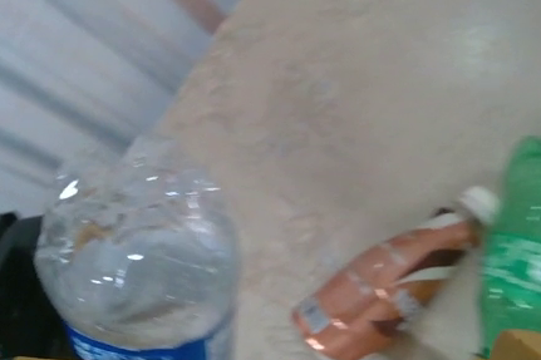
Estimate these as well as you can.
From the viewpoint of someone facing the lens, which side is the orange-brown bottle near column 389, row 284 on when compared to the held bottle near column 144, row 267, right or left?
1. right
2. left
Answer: 2.
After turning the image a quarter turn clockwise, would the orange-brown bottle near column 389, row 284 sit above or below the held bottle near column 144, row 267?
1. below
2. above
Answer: 1.
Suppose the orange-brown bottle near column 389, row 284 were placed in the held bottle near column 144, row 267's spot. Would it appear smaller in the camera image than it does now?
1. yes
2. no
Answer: 2.
